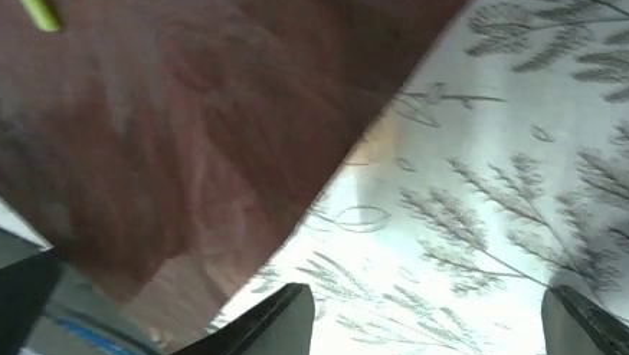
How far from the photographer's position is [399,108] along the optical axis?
0.473 ft

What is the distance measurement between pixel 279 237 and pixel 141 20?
7.3 centimetres

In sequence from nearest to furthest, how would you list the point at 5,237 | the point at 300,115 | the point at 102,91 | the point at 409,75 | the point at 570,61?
the point at 570,61 → the point at 409,75 → the point at 300,115 → the point at 102,91 → the point at 5,237

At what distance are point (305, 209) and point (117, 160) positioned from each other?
87mm

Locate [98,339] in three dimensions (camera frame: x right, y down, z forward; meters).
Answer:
(-0.115, 0.089, 0.359)

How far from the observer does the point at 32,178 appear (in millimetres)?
292

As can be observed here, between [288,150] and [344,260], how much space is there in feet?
0.12

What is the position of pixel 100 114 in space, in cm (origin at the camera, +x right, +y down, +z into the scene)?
(-7.0, -2.1, 22.8)

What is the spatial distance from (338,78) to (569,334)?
0.258 feet

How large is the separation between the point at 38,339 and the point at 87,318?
0.303ft

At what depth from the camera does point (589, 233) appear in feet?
0.42

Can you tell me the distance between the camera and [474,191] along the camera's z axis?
0.466 feet

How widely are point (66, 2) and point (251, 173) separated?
0.07 metres

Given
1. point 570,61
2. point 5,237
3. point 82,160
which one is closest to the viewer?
point 570,61

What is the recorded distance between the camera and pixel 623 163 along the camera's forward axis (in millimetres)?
114

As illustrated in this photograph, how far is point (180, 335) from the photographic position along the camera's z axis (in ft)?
0.95

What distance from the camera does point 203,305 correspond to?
0.852 ft

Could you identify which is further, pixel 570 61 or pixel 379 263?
pixel 379 263

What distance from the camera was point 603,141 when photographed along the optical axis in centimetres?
11.4

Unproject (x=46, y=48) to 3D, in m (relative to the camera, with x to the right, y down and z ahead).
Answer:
(-0.086, -0.042, 0.227)

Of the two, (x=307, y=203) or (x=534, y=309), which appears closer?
(x=534, y=309)

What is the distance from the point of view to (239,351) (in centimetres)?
10.0

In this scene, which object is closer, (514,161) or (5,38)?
(514,161)
